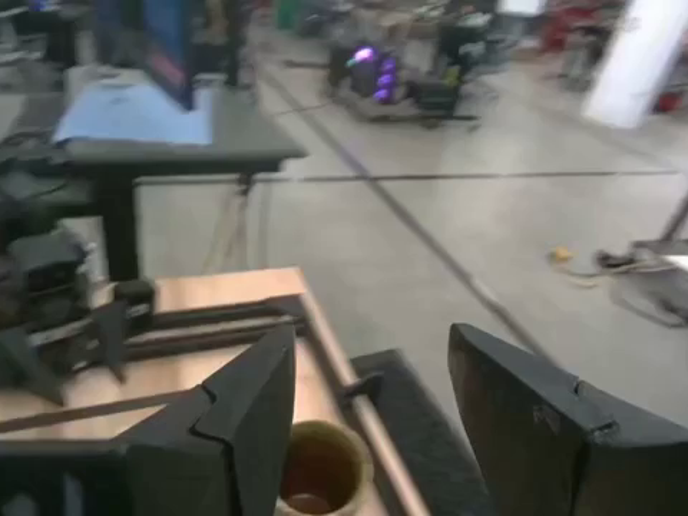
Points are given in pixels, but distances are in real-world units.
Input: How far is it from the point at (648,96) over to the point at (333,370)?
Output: About 19.0 feet
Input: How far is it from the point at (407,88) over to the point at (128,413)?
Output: About 14.9 feet
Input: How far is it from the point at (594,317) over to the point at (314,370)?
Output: About 7.7 feet
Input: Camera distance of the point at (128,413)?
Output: About 1.8 feet
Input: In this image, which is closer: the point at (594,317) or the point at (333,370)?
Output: The point at (333,370)
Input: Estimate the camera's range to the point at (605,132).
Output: About 17.7 feet
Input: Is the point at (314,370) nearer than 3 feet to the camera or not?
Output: Yes
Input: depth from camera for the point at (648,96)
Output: About 16.6 feet
